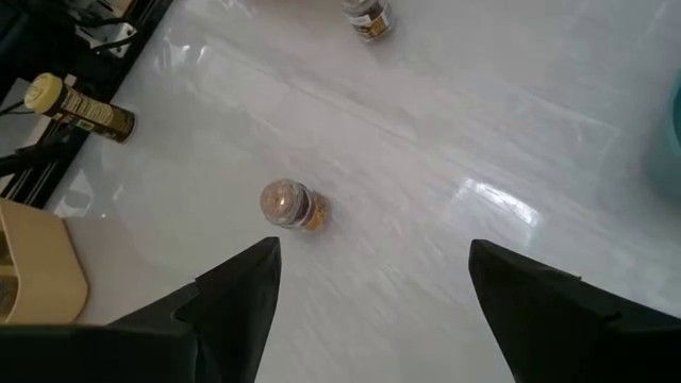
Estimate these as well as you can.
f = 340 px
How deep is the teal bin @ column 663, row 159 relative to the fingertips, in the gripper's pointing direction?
Approx. 11.9 cm
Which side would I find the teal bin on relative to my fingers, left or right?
Right
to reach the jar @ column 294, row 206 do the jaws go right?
Nope
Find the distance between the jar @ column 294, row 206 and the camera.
Approx. 27.3 cm
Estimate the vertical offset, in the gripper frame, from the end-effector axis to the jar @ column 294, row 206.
Down: 5.1 cm
